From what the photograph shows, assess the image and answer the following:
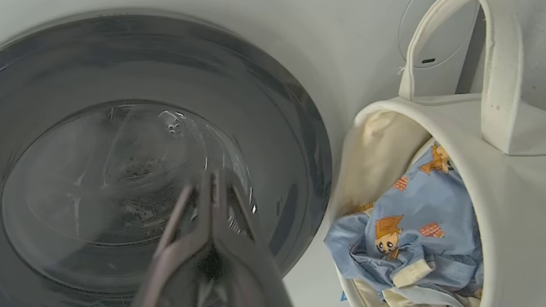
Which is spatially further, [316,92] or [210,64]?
[316,92]

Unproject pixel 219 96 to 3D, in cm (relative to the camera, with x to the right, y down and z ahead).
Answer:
(-5.4, -5.7, 39.7)

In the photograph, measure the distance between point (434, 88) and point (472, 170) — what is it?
201 mm

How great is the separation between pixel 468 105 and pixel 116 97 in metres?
0.338

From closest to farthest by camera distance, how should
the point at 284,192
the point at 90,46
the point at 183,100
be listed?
the point at 90,46 → the point at 183,100 → the point at 284,192

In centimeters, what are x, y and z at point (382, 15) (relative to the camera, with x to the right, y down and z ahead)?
(11.3, -14.5, 43.3)

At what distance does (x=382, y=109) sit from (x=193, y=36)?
0.700 ft

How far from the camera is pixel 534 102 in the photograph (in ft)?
1.696

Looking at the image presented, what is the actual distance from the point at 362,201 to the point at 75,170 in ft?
1.149

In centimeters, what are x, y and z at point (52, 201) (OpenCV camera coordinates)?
(-26.3, 5.8, 45.0)

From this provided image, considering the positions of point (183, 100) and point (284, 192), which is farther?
point (284, 192)

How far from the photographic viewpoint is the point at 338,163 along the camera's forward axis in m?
0.510

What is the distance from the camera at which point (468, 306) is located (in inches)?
16.61

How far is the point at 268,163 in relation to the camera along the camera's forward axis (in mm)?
472

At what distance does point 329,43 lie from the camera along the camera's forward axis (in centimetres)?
43.1

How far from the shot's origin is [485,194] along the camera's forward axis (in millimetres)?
322

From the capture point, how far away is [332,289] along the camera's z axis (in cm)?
65.5

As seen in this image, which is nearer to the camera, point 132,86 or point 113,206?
point 132,86

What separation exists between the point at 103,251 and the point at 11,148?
0.720ft

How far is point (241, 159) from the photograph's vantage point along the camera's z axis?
47.8cm

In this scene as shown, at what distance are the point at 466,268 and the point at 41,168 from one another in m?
0.445

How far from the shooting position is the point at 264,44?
0.409 metres

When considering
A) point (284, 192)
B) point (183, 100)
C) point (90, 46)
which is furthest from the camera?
point (284, 192)
